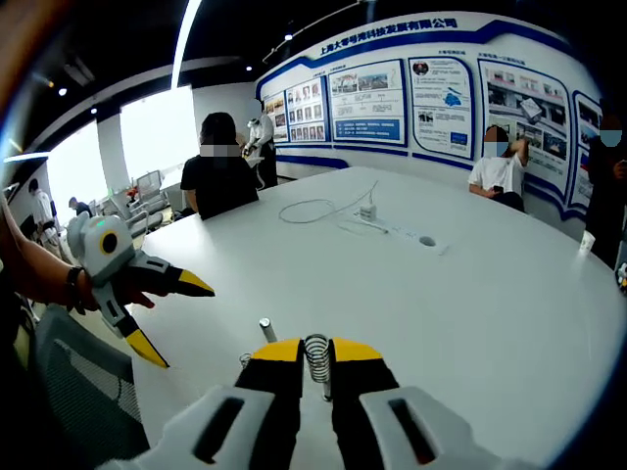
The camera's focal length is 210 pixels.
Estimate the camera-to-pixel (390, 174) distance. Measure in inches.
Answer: 37.8 inches
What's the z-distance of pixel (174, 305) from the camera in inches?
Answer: 11.4 inches
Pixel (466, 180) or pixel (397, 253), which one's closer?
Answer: pixel (397, 253)
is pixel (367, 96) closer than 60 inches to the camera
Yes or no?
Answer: no
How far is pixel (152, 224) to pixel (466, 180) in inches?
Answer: 132.7 inches
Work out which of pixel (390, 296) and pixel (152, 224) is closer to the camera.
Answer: pixel (390, 296)
